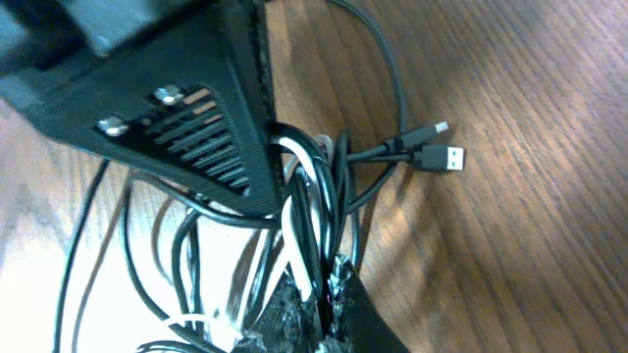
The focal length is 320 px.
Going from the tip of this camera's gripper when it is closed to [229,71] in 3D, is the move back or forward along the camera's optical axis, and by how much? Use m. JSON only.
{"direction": "back", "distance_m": 0.017}

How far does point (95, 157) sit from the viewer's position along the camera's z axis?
8.94 inches

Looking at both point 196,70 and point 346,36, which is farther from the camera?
point 346,36

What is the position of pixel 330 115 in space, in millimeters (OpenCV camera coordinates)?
(12, -38, 200)

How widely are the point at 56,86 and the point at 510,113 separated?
7.99 inches

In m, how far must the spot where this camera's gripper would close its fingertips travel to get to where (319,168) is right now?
0.039

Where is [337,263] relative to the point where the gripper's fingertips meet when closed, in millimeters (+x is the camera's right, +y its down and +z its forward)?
(7, -10, -5)

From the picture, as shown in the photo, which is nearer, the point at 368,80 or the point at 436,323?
the point at 436,323

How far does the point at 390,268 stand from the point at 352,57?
0.436 feet

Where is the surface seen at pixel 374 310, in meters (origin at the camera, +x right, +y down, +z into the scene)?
(0.013, 0.028, 0.065)

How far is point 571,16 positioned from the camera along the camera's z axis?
186mm

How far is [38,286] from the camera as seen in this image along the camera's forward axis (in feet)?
0.694

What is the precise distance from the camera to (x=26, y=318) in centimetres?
20.8

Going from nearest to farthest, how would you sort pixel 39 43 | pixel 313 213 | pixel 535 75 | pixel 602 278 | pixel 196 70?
pixel 39 43, pixel 196 70, pixel 313 213, pixel 602 278, pixel 535 75

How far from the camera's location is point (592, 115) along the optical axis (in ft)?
0.561

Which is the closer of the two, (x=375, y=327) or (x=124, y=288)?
(x=375, y=327)

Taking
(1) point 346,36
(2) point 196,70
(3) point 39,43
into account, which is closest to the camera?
(3) point 39,43

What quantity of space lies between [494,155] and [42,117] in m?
0.195

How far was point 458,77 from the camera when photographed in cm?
19.0

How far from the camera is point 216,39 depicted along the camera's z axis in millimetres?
72

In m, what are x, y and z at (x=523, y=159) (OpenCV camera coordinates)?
(0.116, -0.009, 0.172)

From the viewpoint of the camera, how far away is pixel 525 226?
164 millimetres

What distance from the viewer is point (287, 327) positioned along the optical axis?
0.061 m

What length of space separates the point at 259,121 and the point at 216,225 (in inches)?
4.71

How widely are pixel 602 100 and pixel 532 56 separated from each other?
0.043 meters

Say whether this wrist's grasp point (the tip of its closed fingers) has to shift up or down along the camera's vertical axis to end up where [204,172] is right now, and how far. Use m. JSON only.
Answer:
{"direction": "up", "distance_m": 0.036}

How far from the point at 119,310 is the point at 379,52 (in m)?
0.231
